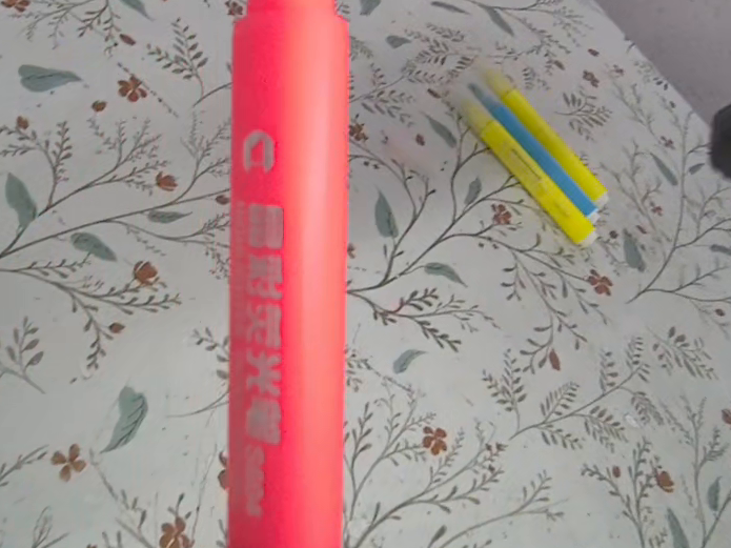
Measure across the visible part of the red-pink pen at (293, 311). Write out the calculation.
Actual size ≈ 1.5 cm
Edges: (230, 311), (346, 312)
Size in pixels = √((346 - 230)² + (312 - 311)²) = 116 px
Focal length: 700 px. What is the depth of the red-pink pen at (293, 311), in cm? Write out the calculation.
Depth = focal length × actual size / size in pixels = 700 × 1.5 / 116 = 9.1 cm
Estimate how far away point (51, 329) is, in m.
0.305
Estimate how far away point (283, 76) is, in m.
0.086
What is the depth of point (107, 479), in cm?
28.1
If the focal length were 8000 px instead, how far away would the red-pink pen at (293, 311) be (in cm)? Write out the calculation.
Depth = focal length × actual size / size in pixels = 8000 × 1.5 / 116 = 103.4 cm
